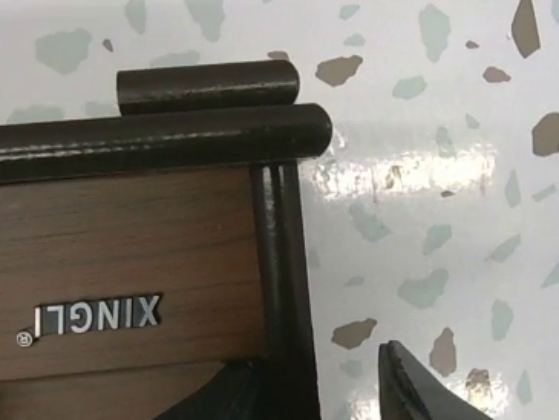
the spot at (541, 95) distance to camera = 24.7 centimetres
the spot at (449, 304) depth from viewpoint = 24.8 centimetres
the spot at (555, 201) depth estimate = 24.7 centimetres
